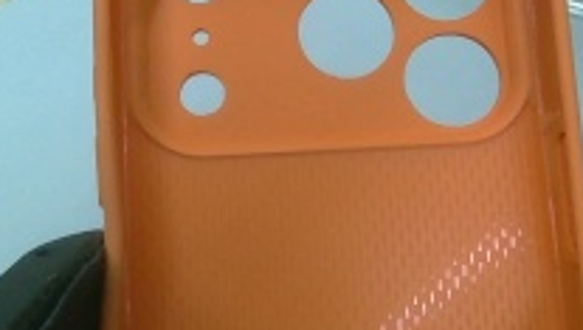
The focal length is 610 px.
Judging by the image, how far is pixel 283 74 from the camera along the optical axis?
0.097 m

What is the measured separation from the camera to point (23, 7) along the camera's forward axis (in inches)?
14.49

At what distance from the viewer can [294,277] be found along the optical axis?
89mm

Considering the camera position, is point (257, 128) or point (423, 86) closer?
point (257, 128)

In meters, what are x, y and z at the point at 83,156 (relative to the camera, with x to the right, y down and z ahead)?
(-0.093, -0.003, 0.274)

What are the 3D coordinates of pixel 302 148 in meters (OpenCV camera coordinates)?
(0.002, -0.002, 0.094)

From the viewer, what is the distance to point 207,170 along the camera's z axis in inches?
3.64

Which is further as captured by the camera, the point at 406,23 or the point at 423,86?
the point at 423,86

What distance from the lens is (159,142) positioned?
92 millimetres

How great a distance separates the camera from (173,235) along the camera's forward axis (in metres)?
0.090

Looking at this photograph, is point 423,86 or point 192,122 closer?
point 192,122

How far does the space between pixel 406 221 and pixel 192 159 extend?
3.3 cm

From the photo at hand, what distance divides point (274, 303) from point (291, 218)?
0.042 ft

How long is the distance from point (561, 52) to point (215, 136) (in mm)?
52

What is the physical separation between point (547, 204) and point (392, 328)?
0.029 m

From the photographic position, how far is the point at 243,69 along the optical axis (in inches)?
3.82

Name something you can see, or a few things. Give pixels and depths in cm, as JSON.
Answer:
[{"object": "orange phone case", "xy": [350, 283], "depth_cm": 8.8}]

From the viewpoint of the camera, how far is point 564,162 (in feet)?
0.287
